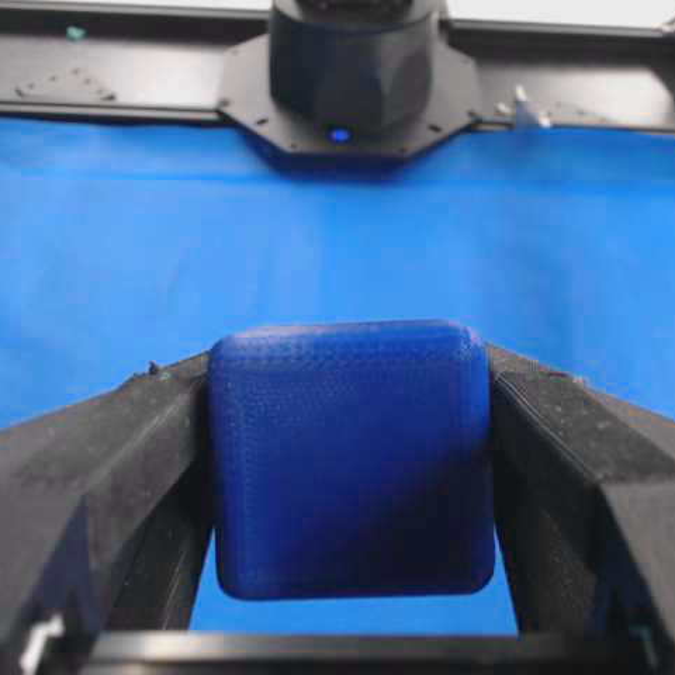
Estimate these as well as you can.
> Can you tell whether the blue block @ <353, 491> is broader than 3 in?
no
